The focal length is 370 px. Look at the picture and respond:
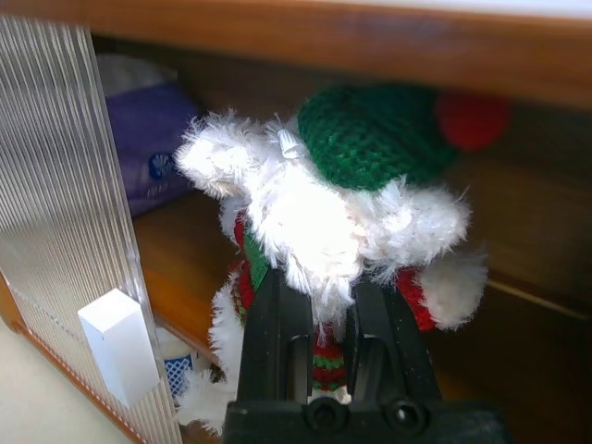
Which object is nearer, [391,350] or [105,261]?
[391,350]

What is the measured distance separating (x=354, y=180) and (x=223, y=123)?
0.161 ft

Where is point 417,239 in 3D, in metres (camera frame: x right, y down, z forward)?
(0.030, 0.004, 0.085)

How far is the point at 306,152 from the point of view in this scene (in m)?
0.092

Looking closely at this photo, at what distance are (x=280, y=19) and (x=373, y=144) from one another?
3.2 centimetres

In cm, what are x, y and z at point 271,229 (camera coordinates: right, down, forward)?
(-0.5, 0.2, 8.9)

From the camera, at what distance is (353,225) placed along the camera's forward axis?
0.087m

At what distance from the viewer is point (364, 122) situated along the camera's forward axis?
0.084 meters

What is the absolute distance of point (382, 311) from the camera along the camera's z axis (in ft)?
0.264

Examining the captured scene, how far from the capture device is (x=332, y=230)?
0.087 metres

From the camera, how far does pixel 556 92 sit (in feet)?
0.207

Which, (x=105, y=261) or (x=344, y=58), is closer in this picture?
(x=344, y=58)

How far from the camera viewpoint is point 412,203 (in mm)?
85

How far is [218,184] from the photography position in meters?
0.103

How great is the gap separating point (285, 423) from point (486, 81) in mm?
69

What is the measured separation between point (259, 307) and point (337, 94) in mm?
54

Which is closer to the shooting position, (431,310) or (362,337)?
(362,337)

